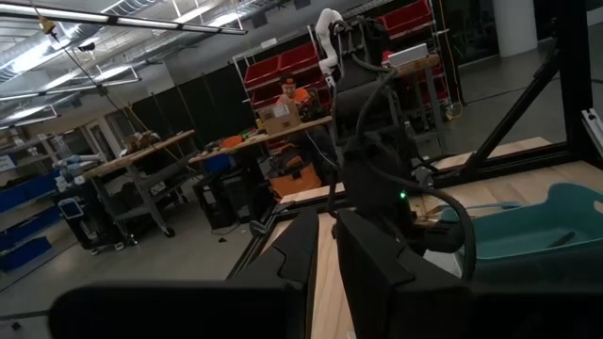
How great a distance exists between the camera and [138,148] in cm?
423.1

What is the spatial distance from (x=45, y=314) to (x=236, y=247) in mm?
2000

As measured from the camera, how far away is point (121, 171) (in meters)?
4.06

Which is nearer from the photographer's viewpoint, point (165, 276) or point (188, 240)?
point (165, 276)

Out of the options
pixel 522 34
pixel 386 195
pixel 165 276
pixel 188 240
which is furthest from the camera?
pixel 522 34

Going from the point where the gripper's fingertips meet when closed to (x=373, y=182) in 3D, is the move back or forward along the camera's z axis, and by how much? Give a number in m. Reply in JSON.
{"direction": "forward", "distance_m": 0.198}

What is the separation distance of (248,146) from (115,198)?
2.14 metres

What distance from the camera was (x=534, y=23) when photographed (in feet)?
14.75

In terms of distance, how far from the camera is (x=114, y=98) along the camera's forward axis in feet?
16.35

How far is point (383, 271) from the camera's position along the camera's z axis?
0.06 m

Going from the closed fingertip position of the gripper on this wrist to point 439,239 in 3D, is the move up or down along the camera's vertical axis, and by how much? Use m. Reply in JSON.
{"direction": "down", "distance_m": 0.053}

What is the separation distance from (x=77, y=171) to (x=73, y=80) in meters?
1.83

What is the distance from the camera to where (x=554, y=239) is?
0.46m

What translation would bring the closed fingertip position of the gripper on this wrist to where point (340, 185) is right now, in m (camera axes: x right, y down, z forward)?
(0.105, 0.023, 0.838)

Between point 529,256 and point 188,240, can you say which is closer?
point 529,256

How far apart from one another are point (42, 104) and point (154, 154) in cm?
236.5

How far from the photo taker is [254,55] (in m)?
4.65

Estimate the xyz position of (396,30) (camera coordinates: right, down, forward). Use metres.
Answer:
(1.125, -1.721, 3.674)

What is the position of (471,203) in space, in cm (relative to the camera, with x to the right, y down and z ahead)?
(35.1, 6.6, 63.2)

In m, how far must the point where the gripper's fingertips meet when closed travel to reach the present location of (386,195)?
0.21

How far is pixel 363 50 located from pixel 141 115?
513.4 centimetres

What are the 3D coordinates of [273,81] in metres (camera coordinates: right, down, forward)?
(-0.408, -1.250, 4.186)

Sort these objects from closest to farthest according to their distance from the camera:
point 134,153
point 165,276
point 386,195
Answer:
point 386,195 → point 165,276 → point 134,153

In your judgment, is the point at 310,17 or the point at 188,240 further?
the point at 310,17

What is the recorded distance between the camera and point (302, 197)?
3.181 feet

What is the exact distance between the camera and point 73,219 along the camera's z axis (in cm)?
416.0

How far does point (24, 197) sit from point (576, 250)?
6.11 meters
